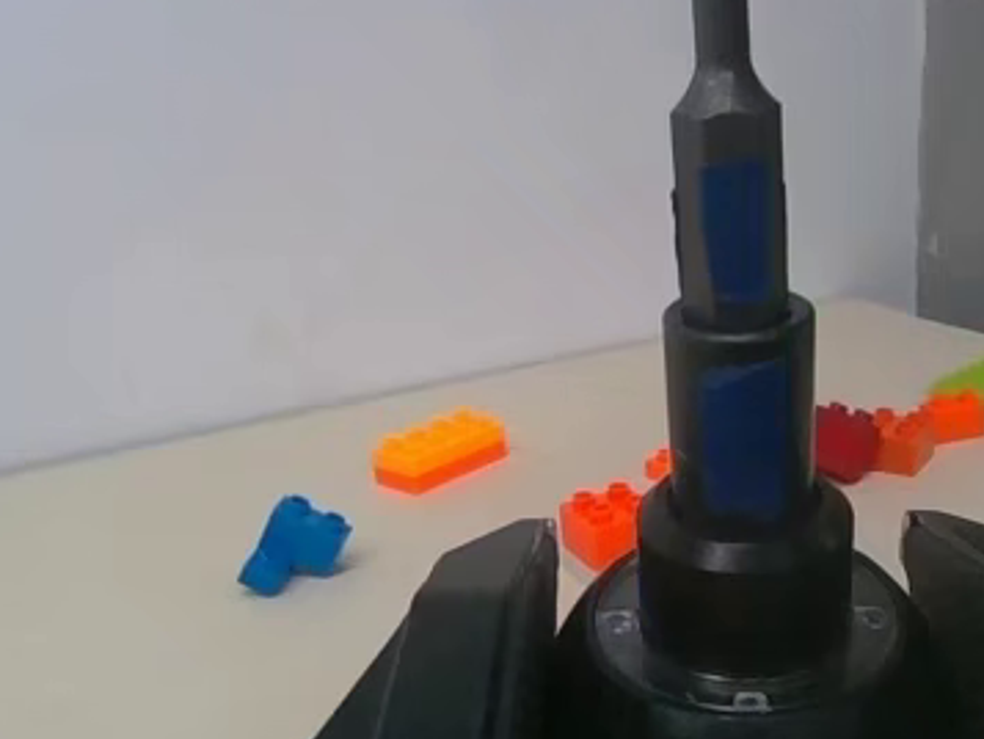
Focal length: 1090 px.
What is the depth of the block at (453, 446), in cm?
55.7
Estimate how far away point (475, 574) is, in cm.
8.2
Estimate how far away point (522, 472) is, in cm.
53.8
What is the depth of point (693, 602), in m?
0.079
